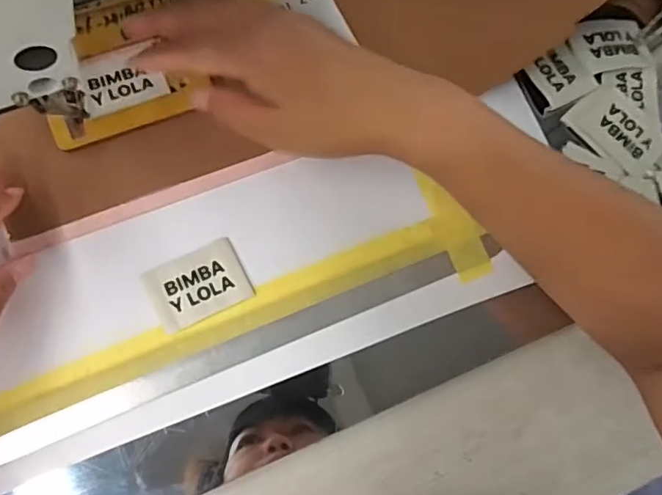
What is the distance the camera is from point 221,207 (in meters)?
0.342

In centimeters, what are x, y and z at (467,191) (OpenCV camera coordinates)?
(7.6, -3.1, 30.5)

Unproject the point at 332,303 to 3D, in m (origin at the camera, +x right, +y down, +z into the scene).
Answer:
(0.001, 0.035, 0.335)

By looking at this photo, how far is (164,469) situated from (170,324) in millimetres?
401

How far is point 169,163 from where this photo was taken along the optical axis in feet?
1.128

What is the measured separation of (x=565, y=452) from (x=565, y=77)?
258 mm

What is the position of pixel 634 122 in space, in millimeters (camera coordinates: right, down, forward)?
(212, -88, 388)

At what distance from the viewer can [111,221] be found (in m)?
0.333

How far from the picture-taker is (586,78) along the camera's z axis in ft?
1.292

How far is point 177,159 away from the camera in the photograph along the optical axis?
13.54 inches

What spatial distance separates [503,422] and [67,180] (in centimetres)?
32.0

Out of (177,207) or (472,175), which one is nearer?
(472,175)

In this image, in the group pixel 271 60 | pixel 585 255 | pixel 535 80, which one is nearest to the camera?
pixel 271 60

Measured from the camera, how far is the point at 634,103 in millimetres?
392

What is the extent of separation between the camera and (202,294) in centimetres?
32.7

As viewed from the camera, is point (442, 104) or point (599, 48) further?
point (599, 48)

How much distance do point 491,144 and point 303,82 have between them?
107mm

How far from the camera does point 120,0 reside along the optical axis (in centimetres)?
35.4

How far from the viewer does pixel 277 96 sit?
0.279 meters

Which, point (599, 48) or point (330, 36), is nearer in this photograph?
point (330, 36)

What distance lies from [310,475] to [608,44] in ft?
1.196

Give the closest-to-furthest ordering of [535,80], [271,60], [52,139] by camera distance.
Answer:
[271,60] → [52,139] → [535,80]

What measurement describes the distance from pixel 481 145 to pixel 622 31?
0.659ft
